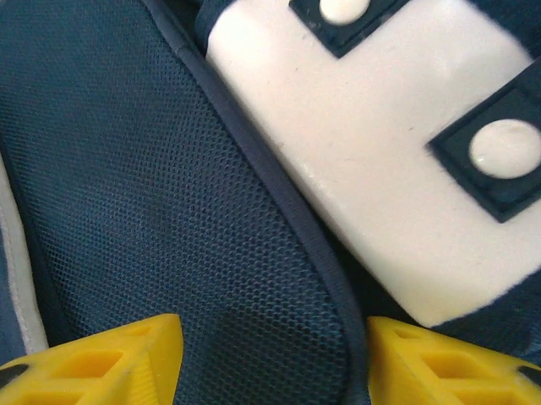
- Depth to the surface at <17, 79>, please.
[A] 46.8 inches
[B] 11.9 inches
[C] 23.6 inches
[D] 6.0 inches
- [D]
- What's the depth to the surface at <272, 198>?
[A] 1.8 inches
[B] 3.7 inches
- [B]
- Is the distance from the camera to the surface at <194, 176> greater than the distance to the surface at <373, 192>?
[A] No
[B] Yes
- [B]
- depth from camera for the surface at <228, 94>
[A] 13.6 inches
[B] 2.3 inches
[C] 7.5 inches
[D] 4.1 inches
- [D]
- In this image, is the surface at <128, 83> over 3 inches away from the camera?
[A] No
[B] Yes
- [B]
- distance the surface at <128, 83> and the surface at <166, 213>
[A] 0.5 inches
[B] 1.0 inches
[C] 2.1 inches
- [C]
- Please report the distance between the lens and the surface at <166, 213>.
[A] 1.7 inches
[B] 1.1 inches
[C] 4.4 inches
[D] 2.8 inches
- [C]
